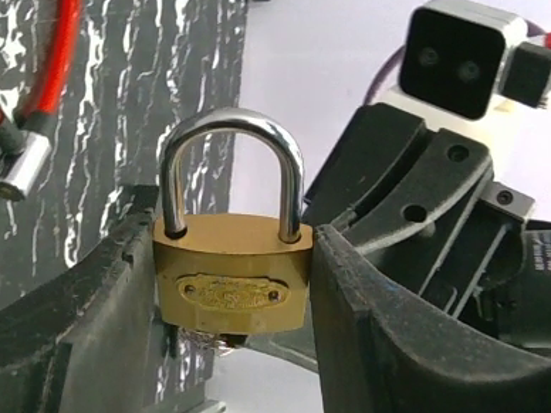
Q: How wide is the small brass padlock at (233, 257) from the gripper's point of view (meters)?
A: Roughly 0.032 m
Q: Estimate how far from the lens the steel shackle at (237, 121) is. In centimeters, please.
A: Roughly 12.1 cm
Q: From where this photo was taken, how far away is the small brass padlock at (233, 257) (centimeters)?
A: Roughly 13.3 cm
